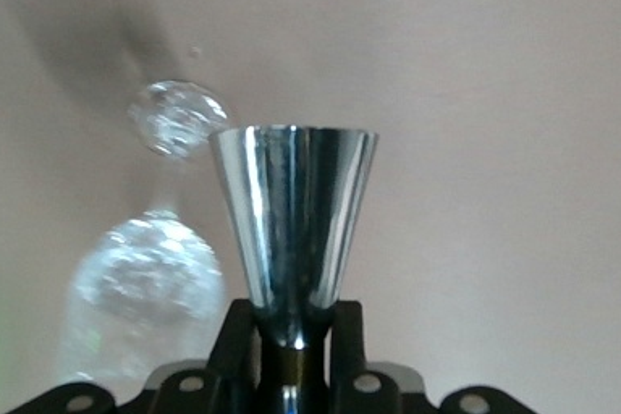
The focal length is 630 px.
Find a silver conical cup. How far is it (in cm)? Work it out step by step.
Location: (290, 178)
Edges: (293, 126), (293, 348)
Span in pixels = 348 − 126 = 222 px
Real span ≈ 5.0 cm
Depth = focal length × real span / span in pixels = 630 × 5.0 / 222 = 14.2 cm
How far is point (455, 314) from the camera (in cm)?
61.1
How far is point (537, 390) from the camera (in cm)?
73.2
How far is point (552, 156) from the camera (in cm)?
46.5
